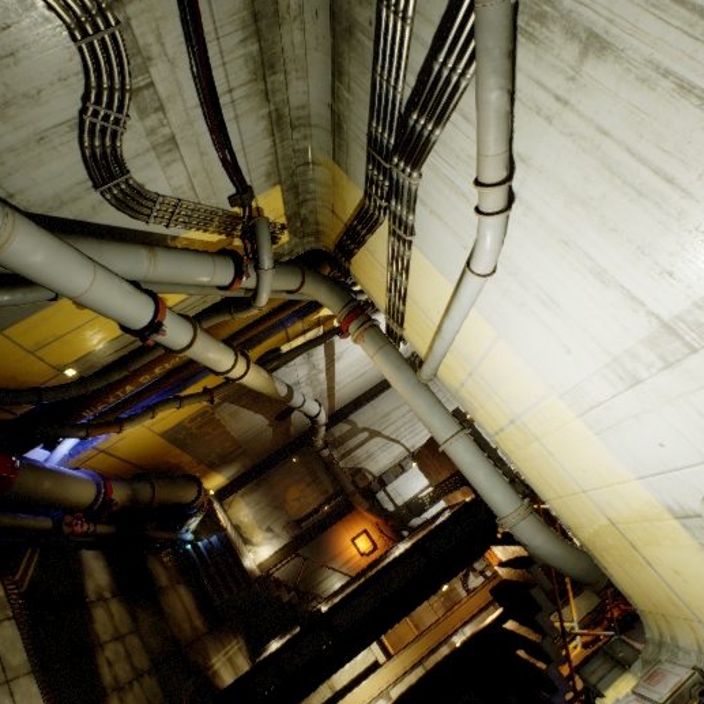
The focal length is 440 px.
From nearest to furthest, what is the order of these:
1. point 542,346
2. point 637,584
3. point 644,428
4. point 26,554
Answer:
1. point 644,428
2. point 542,346
3. point 637,584
4. point 26,554

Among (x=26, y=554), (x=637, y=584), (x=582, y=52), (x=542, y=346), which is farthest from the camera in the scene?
(x=26, y=554)

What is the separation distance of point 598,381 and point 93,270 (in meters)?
5.27

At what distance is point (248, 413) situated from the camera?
13.3 m

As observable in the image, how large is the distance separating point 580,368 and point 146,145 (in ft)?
17.5

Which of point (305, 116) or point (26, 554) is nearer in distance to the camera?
point (305, 116)

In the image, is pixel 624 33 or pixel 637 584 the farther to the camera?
pixel 637 584

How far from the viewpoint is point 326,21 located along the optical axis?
4.93 m

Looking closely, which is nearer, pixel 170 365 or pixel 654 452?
pixel 654 452

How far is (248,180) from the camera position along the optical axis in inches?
251

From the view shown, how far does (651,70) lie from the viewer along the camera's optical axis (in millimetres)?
2736

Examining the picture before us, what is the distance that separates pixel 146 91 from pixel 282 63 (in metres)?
1.69

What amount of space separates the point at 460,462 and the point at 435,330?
228 centimetres

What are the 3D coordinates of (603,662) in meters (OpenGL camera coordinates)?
(3.44, -4.28, -6.04)

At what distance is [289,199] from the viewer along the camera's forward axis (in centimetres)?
721

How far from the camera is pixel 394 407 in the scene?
1983cm

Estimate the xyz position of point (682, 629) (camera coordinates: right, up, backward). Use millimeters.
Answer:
(3986, -3382, -5415)

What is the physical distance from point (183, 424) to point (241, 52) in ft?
28.5

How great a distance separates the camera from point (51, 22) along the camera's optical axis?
3.69 meters

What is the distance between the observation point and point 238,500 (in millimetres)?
17845

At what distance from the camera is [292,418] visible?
53.8ft

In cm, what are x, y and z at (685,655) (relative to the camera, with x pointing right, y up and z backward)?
(396, -364, -532)

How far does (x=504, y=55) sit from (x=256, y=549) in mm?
17838
